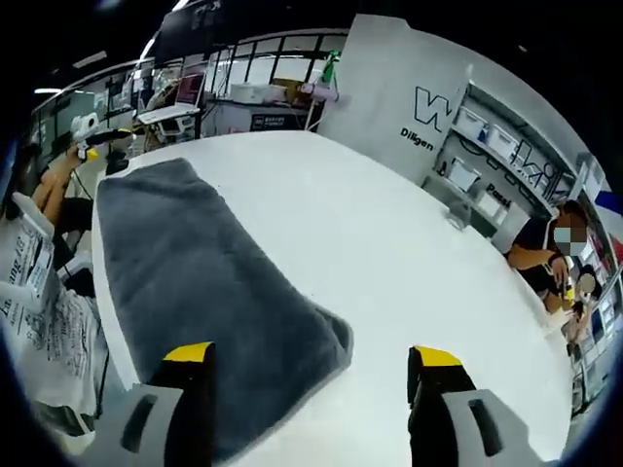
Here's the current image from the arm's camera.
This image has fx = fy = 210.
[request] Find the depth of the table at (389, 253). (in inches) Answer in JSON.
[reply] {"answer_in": 16.9}
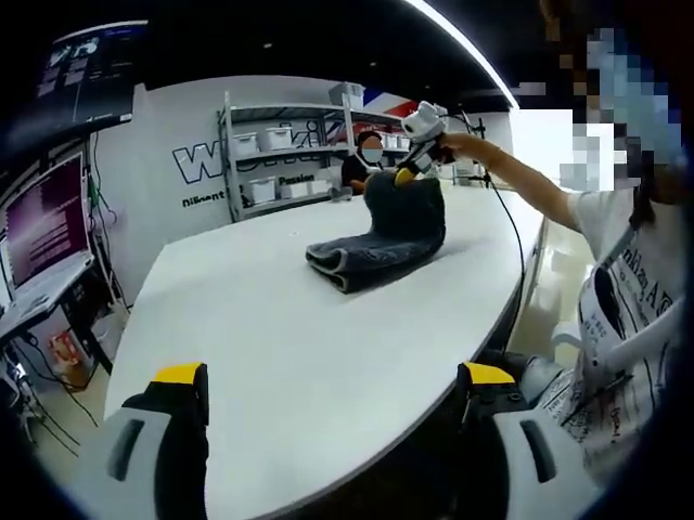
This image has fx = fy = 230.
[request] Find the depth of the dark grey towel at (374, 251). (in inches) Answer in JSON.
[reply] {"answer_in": 13.2}
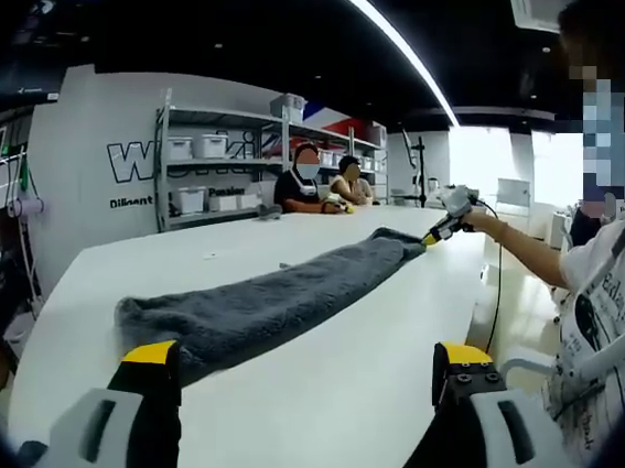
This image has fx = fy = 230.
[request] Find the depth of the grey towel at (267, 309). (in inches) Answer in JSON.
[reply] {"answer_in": 10.7}
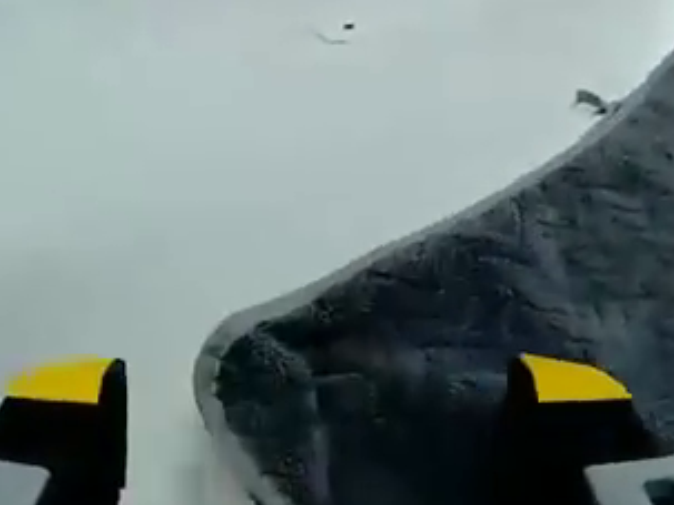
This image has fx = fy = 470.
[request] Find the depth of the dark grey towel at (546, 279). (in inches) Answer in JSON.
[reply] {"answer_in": 7.8}
